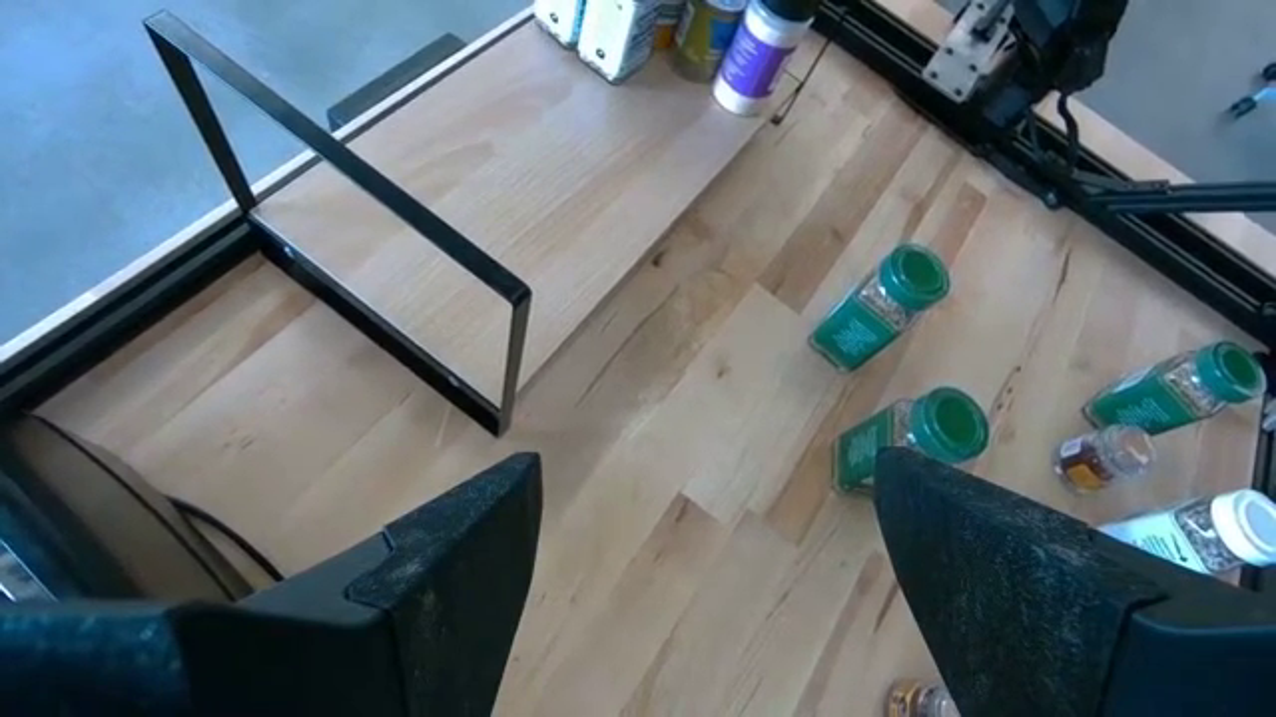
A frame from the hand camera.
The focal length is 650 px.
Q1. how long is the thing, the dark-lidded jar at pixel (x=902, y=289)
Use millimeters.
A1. 110 mm

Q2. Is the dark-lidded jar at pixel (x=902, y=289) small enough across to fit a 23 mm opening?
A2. nope

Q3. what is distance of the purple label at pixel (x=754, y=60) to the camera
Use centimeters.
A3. 48.2 cm

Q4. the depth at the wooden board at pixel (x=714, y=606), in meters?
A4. 0.402 m

